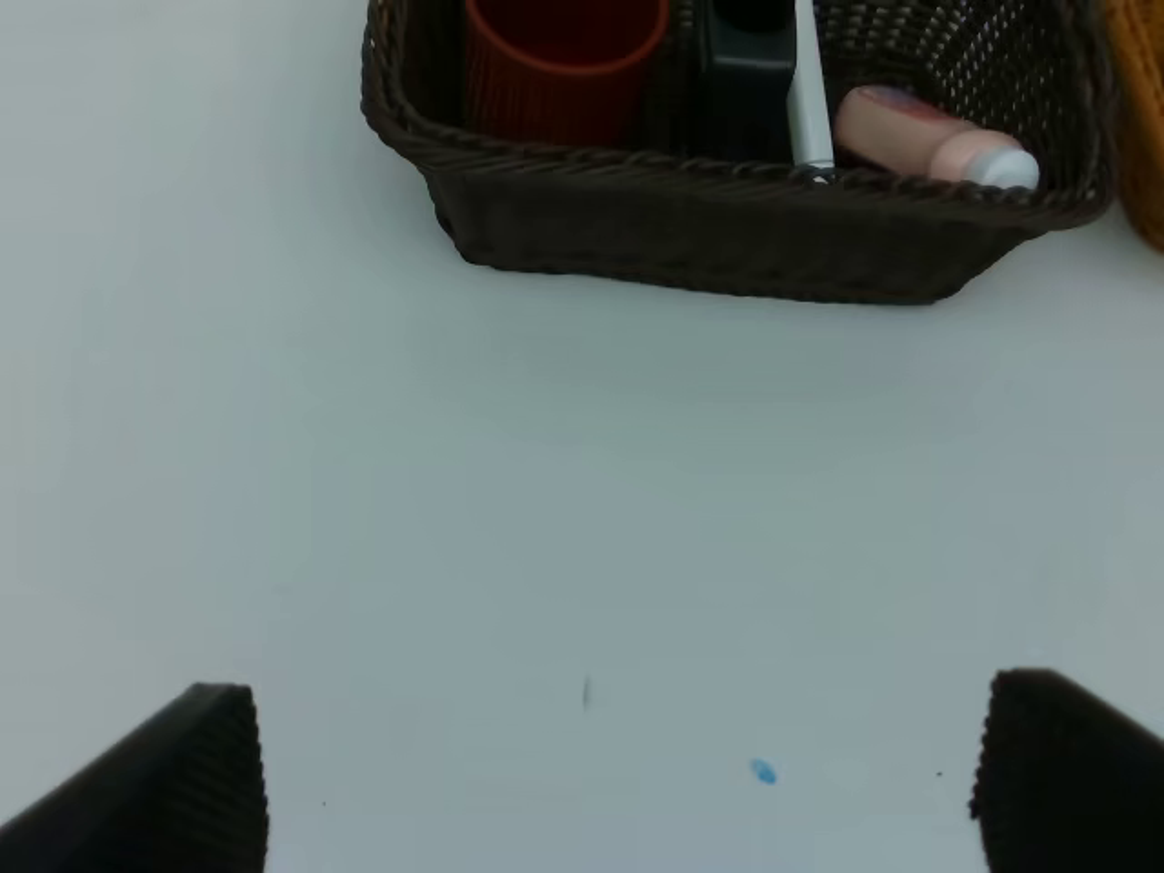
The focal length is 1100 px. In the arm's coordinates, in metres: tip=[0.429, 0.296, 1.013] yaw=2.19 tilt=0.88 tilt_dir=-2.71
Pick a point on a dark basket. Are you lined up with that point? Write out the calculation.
Dark basket: at (728, 228)
Spot straight below the gripper: below the picture
Error right in the picture ≈ 0.102 m
Error up in the picture ≈ 0.243 m
Picture right, in the arm's axes = (cos(yaw), sin(yaw)) = (cos(2.19), sin(2.19)) = (-0.580, 0.814)
Picture up, in the arm's axes = (-sin(yaw), cos(yaw)) = (-0.814, -0.580)
Move = error right × picture right + error up × picture up = 0.102 × (-0.580, 0.814) + 0.243 × (-0.814, -0.580) = (-0.257, -0.058) m
Goal = tip + move = (0.429, 0.296) + (-0.257, -0.058) = (0.172, 0.238) m
Distance to move = √((-0.257)² + (-0.058)²) = 0.263 m
Lined up (within 0.02 m)? 0.263 ≥ 0.02, so no
